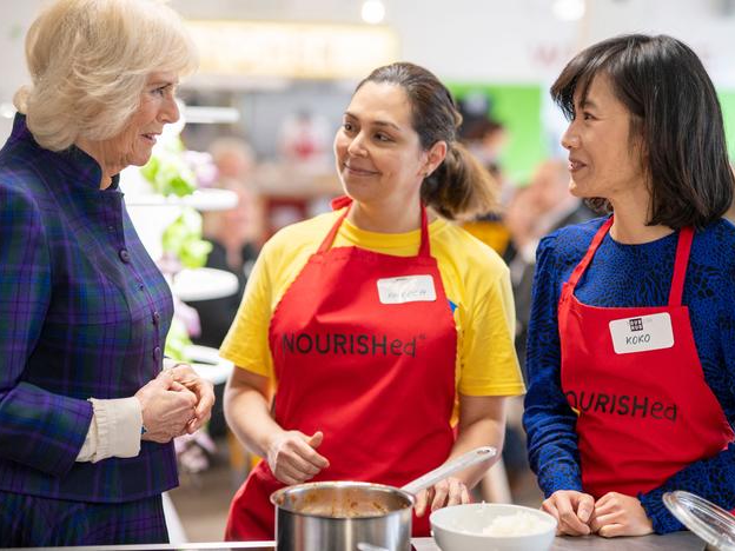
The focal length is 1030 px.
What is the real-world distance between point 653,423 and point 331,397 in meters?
0.67

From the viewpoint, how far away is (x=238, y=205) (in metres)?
6.20

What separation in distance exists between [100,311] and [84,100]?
13.8 inches

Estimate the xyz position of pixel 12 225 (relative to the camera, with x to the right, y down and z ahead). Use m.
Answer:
(-0.54, -0.08, 1.58)

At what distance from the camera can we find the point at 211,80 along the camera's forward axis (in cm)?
681

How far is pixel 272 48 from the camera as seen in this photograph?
22.0 feet

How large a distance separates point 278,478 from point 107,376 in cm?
51

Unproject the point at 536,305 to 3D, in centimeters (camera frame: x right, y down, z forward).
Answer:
(34, 6, 208)

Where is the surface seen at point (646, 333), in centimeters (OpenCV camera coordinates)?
(50, 11, 186)

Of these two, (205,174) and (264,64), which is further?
(264,64)

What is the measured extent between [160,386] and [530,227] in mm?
4216

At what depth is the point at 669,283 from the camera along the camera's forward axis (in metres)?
1.88

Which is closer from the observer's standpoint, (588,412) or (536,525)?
(536,525)

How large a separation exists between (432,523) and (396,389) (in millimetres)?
672

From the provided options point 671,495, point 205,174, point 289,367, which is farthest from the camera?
point 205,174

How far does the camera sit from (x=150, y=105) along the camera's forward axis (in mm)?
1814

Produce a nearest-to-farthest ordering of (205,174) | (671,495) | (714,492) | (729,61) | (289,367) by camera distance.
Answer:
(671,495) < (714,492) < (289,367) < (205,174) < (729,61)

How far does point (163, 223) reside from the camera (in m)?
3.22

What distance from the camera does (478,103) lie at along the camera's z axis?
22.4ft

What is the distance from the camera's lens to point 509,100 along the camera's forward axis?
270 inches

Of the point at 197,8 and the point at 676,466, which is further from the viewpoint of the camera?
the point at 197,8

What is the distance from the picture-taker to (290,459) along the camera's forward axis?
203 centimetres

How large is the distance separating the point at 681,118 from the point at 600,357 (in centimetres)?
46
